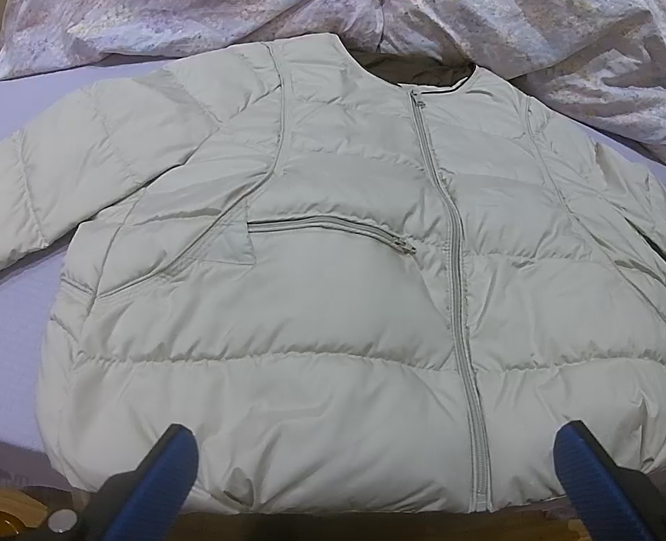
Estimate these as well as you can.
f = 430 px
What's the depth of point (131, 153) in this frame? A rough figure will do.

35 cm

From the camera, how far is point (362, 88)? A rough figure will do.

47 cm

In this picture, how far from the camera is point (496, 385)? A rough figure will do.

27 cm

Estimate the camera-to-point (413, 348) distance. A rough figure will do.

27 cm

